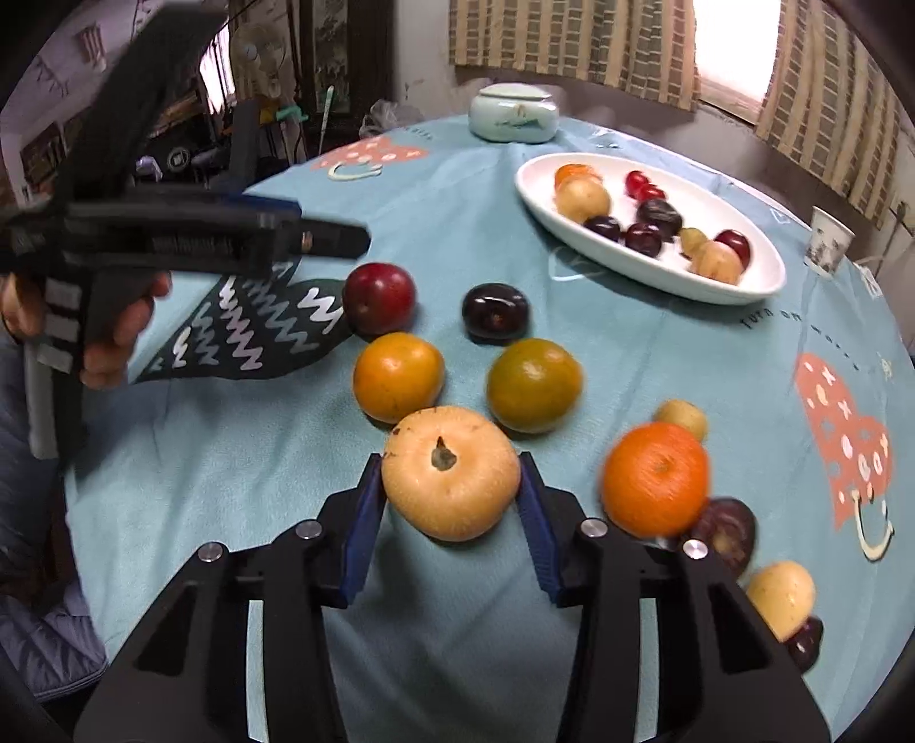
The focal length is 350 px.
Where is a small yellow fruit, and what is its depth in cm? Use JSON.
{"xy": [681, 414], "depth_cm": 12.8}
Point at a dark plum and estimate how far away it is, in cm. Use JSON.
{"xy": [497, 310], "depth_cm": 16.9}
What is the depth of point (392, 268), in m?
0.173
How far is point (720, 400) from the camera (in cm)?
15.0
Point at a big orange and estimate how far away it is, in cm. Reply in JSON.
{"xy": [656, 473], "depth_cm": 10.4}
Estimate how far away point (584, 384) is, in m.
0.162
